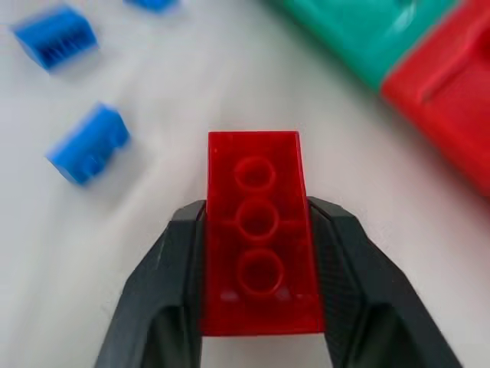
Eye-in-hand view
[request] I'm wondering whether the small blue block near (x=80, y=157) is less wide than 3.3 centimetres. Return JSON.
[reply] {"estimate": true}
